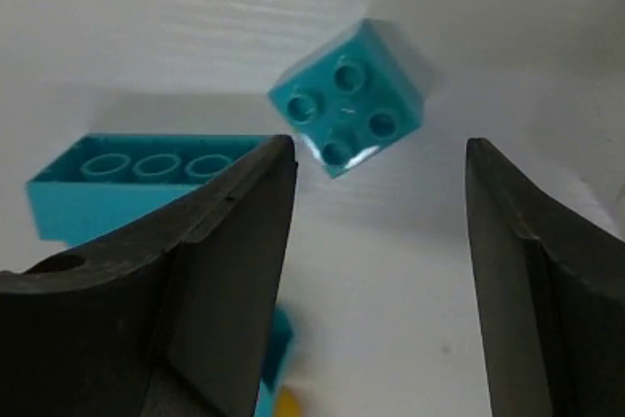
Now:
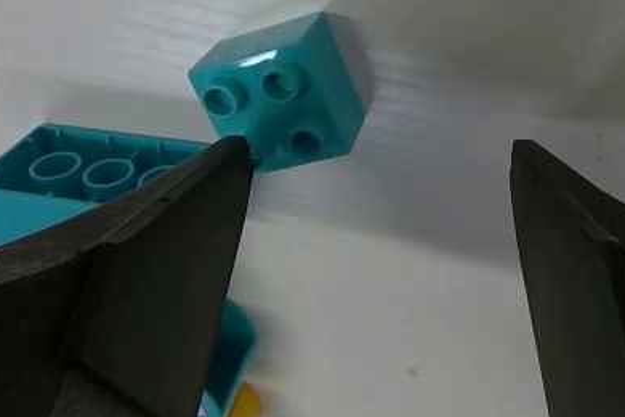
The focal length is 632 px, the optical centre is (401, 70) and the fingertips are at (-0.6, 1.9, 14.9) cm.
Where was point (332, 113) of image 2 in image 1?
[400, 97]
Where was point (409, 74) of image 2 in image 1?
[449, 63]
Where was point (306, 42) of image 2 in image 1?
[360, 44]
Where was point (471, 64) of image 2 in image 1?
[501, 48]
